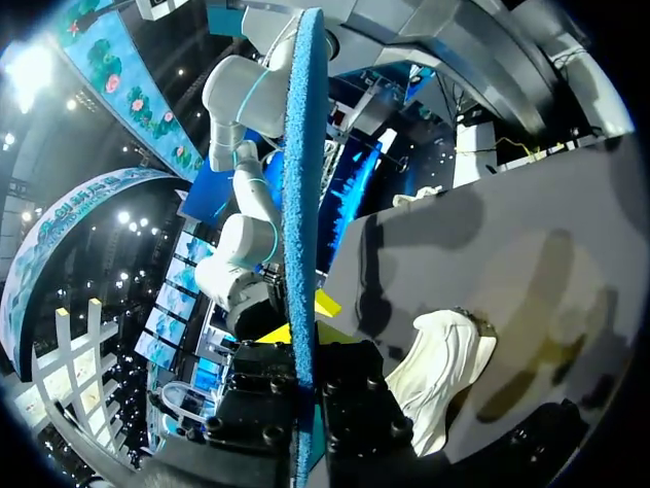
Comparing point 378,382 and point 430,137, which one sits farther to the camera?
point 430,137

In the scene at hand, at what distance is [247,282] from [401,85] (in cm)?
218.6

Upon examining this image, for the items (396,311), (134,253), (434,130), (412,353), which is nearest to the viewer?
(412,353)

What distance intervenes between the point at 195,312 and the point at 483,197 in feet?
22.800

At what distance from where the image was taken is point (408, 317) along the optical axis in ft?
1.354

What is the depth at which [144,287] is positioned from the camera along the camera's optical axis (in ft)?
16.242

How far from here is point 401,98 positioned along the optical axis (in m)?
1.736

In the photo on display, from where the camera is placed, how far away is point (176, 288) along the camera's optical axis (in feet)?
17.504

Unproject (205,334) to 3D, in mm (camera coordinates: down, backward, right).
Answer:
(2677, -5344, -3514)

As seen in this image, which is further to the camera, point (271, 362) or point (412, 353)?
point (412, 353)

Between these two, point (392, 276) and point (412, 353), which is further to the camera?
point (392, 276)

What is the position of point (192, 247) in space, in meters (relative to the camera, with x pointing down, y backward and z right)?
(0.114, -5.664, -3.939)

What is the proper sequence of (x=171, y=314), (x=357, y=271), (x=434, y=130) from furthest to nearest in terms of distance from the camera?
(x=171, y=314)
(x=434, y=130)
(x=357, y=271)

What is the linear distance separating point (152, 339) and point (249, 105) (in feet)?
25.054

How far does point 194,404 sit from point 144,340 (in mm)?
2840

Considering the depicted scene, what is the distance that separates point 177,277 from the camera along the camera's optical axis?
5.396 metres

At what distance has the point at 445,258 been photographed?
377 millimetres

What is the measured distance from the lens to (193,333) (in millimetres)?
5345

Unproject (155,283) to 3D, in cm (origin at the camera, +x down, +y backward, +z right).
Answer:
(123.4, -512.3, -516.6)

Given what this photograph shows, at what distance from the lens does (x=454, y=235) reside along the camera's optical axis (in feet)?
1.232

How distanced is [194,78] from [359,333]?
6039mm

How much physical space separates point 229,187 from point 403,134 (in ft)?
7.813

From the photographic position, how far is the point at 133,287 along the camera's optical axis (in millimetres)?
4554
